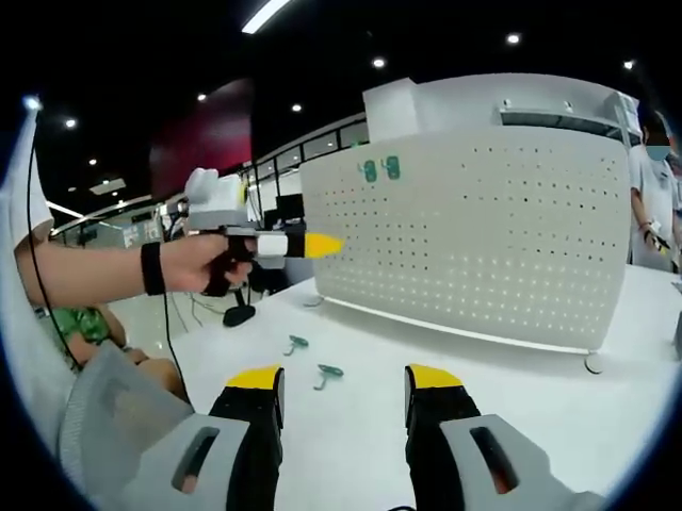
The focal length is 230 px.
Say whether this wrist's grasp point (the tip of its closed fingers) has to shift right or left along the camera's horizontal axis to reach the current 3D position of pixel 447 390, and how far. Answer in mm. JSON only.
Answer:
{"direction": "right", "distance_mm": 31}

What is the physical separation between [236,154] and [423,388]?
0.75m

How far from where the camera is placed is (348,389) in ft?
0.99

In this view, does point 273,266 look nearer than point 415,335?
Yes

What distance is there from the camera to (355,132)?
3520mm

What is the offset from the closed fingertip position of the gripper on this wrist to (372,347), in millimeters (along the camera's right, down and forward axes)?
(41, 101, 268)

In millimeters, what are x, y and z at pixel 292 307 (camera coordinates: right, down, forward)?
(-142, 120, 600)

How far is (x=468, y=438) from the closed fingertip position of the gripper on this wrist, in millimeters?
87

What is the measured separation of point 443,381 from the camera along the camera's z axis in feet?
0.27

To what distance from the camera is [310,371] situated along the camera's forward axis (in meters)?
0.35

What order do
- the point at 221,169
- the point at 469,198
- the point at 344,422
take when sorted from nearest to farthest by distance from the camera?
the point at 344,422
the point at 469,198
the point at 221,169

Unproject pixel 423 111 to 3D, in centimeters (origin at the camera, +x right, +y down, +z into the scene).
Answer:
(100.0, -192.6, 224.4)

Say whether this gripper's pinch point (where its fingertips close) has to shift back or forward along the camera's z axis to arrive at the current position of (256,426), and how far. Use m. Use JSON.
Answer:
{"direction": "back", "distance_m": 0.071}

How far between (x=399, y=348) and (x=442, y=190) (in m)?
0.29

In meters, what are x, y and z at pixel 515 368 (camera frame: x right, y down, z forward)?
(0.274, 0.170, 0.255)

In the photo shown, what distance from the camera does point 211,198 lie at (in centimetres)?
20.9

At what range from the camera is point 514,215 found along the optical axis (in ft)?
0.88

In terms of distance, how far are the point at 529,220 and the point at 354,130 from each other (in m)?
4.01

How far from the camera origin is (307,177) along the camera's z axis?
530 millimetres

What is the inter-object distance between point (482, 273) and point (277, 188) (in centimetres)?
539.6

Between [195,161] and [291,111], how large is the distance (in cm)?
354.1

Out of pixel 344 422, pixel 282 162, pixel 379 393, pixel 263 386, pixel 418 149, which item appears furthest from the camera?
pixel 282 162

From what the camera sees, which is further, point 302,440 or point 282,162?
point 282,162

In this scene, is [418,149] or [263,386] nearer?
[263,386]

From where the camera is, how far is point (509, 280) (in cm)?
29.9

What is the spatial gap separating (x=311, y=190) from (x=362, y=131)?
11.839 feet

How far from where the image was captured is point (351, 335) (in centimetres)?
44.0
